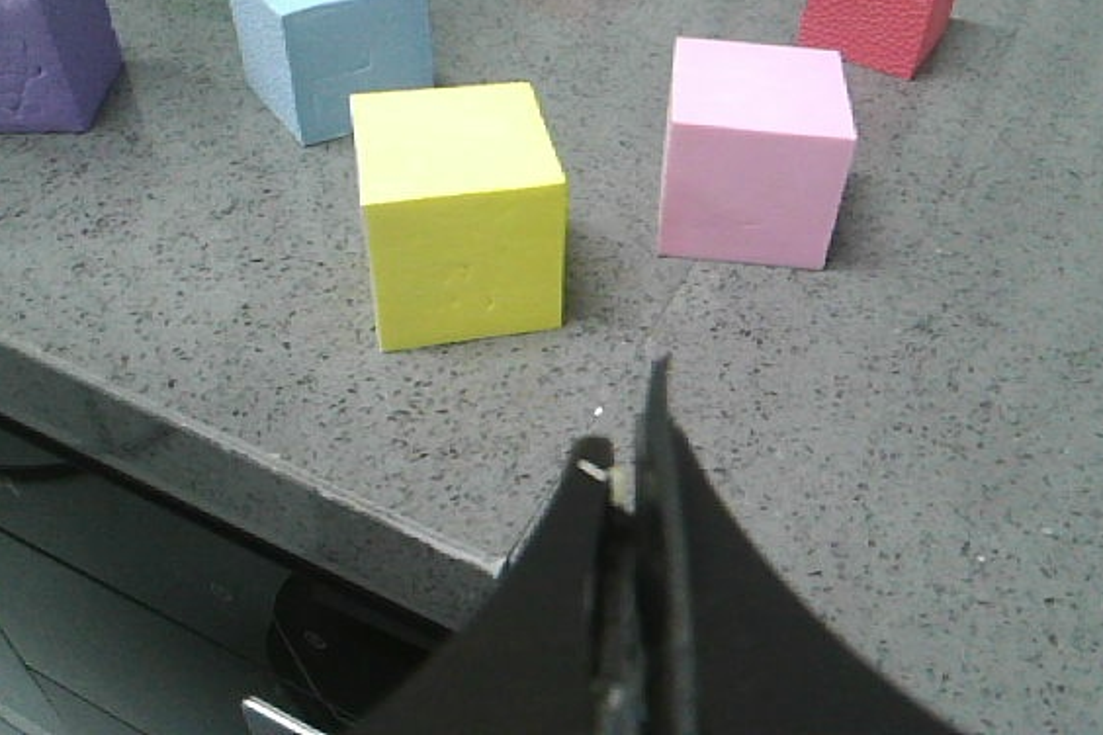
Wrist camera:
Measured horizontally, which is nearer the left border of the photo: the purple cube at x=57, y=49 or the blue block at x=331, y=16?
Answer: the purple cube
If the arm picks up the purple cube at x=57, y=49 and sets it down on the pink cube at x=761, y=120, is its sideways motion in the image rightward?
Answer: yes
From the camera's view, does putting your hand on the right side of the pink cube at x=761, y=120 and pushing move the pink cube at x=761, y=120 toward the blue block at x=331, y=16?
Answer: yes
